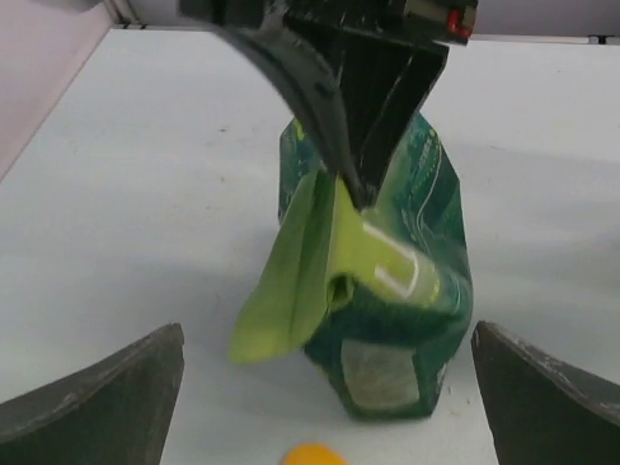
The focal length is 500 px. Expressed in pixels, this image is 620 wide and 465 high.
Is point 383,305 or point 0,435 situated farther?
point 383,305

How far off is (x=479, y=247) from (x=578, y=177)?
121mm

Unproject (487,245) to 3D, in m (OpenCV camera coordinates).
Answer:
(0.154, 0.012, 0.425)

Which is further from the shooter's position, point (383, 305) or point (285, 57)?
point (383, 305)

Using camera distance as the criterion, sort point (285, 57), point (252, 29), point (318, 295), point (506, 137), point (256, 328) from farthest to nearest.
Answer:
point (506, 137)
point (256, 328)
point (318, 295)
point (285, 57)
point (252, 29)

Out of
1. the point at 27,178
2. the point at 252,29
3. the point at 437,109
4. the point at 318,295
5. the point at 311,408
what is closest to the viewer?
the point at 252,29

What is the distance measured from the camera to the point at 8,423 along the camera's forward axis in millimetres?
80

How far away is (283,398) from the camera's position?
380mm

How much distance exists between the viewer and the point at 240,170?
1.724 ft

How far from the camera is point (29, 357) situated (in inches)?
17.35

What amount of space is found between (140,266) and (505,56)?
448 mm

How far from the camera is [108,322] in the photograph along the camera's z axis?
0.45 m

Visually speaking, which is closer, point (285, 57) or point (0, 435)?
point (0, 435)

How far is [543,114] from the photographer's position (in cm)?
49.8

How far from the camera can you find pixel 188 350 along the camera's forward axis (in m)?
0.42

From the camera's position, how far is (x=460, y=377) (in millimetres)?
365

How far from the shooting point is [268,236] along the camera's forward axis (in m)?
0.47

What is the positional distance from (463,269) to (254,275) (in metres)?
0.20

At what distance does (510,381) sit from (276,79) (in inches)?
5.53

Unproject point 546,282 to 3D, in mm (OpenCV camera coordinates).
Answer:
(195, 41, 396)

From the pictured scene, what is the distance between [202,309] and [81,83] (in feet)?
1.30

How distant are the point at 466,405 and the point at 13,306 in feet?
1.38

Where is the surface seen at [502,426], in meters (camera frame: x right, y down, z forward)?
(0.047, 0.047, 0.116)
